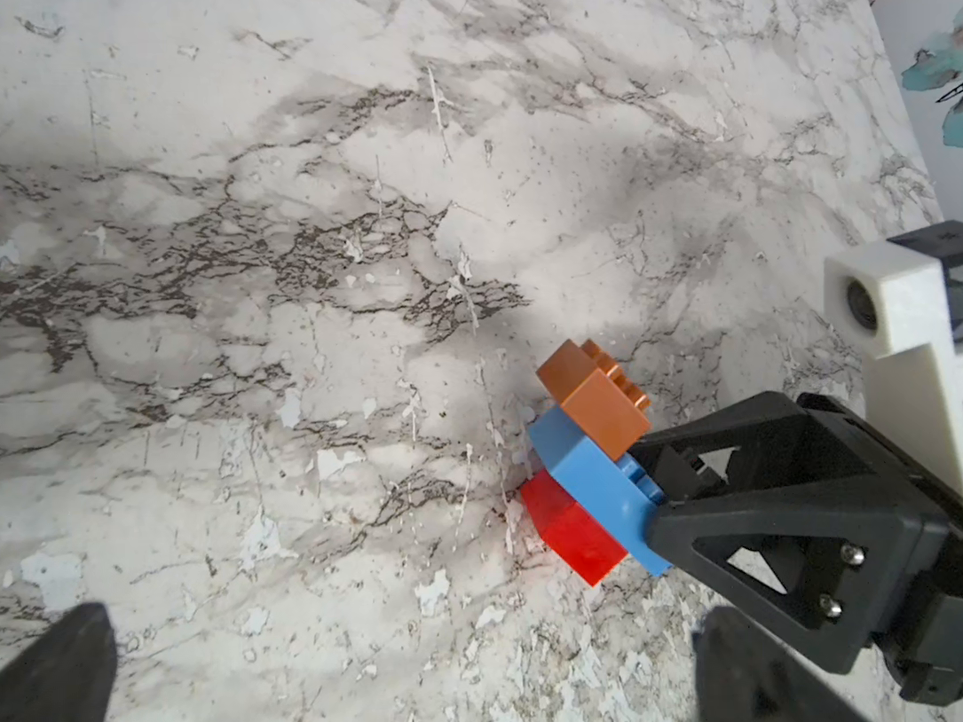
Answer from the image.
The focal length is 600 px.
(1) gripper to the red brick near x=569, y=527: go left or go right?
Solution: Pretty sure it's right.
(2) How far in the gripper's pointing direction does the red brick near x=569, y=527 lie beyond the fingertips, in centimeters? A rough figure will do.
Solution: 10 centimeters from the fingertips.
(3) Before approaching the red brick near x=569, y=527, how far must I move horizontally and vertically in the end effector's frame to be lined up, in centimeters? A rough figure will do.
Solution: You'd move 6 centimeters to the right and 9 centimeters down.
